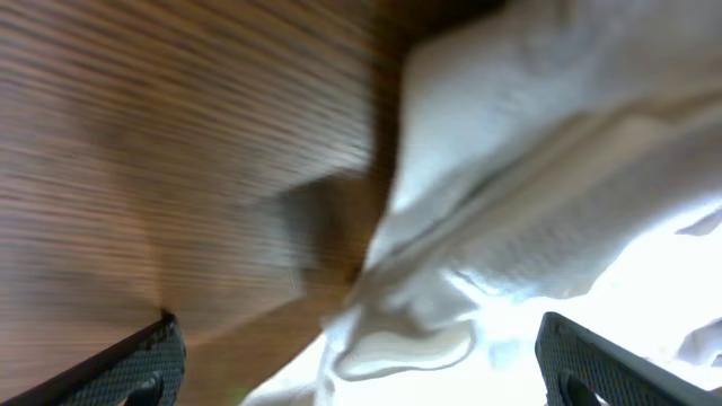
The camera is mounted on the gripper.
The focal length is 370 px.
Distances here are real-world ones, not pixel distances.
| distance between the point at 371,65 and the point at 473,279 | 2.1 inches |
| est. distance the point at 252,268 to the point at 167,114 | 1.7 inches |
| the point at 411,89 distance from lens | 2.6 inches |
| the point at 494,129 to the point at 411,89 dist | 0.8 inches |
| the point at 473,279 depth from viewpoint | 3.4 inches |
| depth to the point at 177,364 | 3.7 inches |
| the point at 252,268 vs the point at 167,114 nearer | the point at 167,114 |
